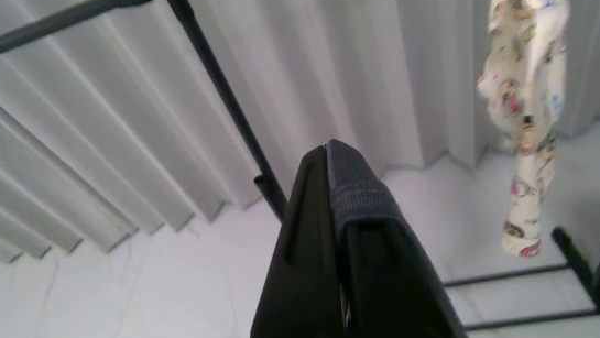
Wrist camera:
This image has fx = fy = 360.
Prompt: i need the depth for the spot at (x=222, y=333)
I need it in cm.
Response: Around 131.3 cm

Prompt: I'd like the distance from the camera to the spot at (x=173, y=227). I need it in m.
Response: Around 1.713 m

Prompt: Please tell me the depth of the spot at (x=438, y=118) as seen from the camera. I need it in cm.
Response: Around 140.0 cm

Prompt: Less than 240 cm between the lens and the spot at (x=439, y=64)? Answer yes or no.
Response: Yes

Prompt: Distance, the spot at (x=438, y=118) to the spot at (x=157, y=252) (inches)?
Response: Around 54.0 in

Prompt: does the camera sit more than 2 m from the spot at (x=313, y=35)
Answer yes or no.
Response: No

